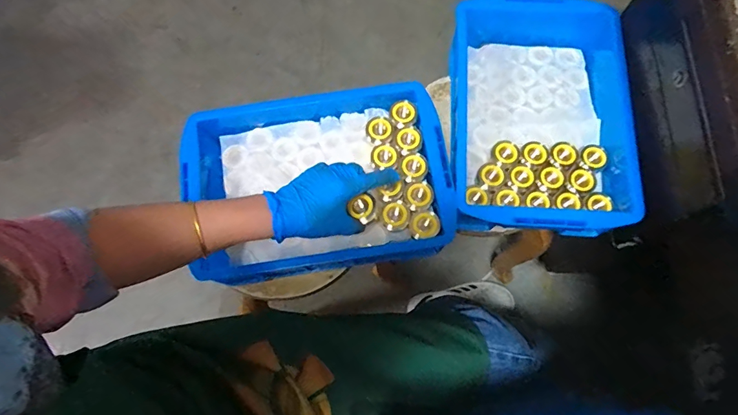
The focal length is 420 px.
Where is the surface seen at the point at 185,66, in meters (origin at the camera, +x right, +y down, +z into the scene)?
(-0.555, -0.428, 1.261)

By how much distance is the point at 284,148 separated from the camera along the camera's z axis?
61.5 centimetres

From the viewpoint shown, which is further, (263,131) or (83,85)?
(83,85)

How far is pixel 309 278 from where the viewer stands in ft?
2.05

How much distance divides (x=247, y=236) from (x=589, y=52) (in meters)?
0.60

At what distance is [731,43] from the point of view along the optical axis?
0.35 m

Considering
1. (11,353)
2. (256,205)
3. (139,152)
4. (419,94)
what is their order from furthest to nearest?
1. (139,152)
2. (419,94)
3. (256,205)
4. (11,353)

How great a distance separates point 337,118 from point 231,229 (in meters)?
0.28

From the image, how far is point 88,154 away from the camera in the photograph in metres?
1.17

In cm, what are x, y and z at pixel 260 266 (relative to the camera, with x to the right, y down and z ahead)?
(-13.9, 7.5, 53.1)

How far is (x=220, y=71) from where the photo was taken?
1.26 meters

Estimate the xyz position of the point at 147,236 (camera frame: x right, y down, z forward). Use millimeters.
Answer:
(-206, 27, 386)

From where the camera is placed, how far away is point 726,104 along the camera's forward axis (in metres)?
0.35

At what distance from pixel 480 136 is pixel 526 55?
16.8 centimetres

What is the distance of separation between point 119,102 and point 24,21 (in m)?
0.41

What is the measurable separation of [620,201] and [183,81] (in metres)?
1.20

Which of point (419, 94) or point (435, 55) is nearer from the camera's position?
point (419, 94)

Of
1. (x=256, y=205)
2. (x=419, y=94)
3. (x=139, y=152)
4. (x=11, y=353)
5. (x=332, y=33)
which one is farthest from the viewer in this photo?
(x=332, y=33)

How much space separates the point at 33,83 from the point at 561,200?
1.49 m

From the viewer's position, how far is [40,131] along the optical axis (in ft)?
3.92

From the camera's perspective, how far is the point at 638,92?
57.1 centimetres

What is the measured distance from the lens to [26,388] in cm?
19.9

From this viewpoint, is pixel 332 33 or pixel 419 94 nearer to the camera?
pixel 419 94
